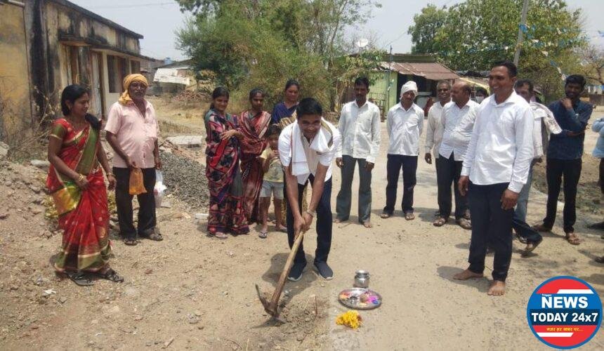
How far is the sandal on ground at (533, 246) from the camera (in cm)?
433.6
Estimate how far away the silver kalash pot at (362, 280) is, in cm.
369.7
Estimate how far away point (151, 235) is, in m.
4.742
